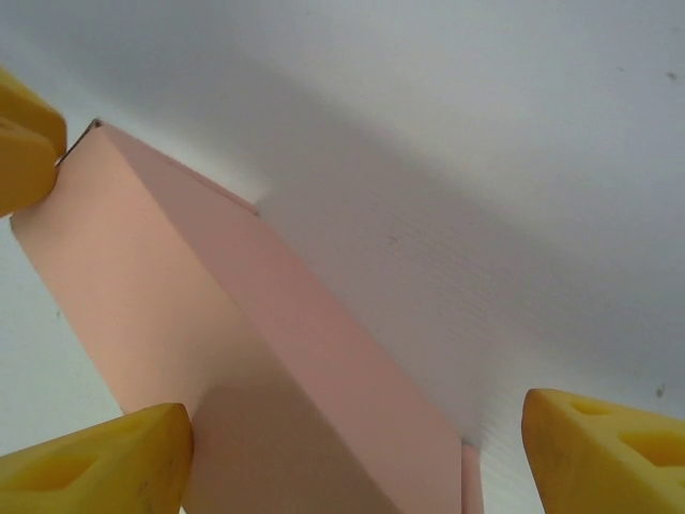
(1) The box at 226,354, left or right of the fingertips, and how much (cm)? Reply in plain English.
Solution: I need to move sideways to line up with the box at 226,354, and the move is 2.9 cm to the left.
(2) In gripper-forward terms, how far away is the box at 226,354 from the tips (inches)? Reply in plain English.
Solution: The forward distance from the fingertips along the tool axis to the box at 226,354 is 0.4 in.
